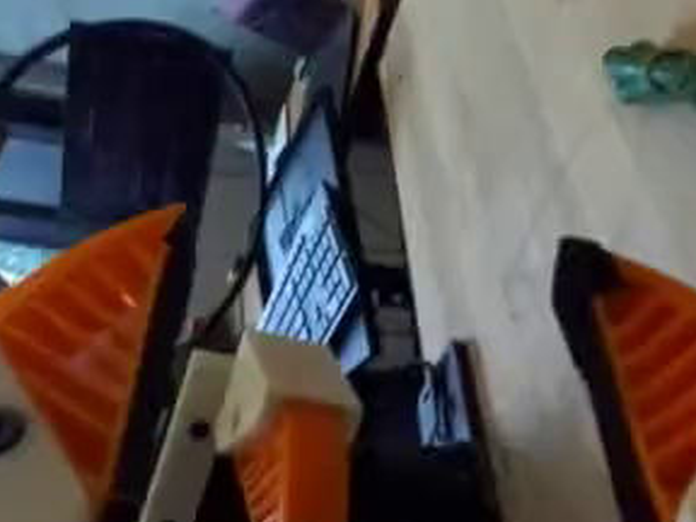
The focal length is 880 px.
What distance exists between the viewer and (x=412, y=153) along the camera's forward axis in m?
0.773

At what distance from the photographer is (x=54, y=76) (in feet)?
10.381

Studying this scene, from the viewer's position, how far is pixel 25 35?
3.150m

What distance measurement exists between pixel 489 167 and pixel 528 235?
89mm

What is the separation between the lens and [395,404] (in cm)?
60.2

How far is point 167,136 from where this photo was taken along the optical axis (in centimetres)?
203.1

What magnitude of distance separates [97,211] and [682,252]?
6.250 feet

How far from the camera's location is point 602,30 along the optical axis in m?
0.455

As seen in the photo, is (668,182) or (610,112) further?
(610,112)

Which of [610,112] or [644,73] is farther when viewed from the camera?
[610,112]

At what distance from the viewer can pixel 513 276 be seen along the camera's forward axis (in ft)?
1.720

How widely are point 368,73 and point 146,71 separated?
2.577 ft

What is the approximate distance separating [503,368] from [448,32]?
12.70 inches

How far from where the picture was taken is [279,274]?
3.333 ft

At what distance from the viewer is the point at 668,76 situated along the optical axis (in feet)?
1.128

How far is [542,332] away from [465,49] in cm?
28.2

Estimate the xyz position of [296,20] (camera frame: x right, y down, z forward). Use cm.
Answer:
(-9.7, -45.2, 162.9)

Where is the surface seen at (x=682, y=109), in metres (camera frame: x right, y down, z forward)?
(0.144, -0.065, 0.372)

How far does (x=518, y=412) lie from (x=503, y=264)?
0.093m

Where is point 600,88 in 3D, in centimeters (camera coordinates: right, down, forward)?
(13.0, -8.9, 44.6)
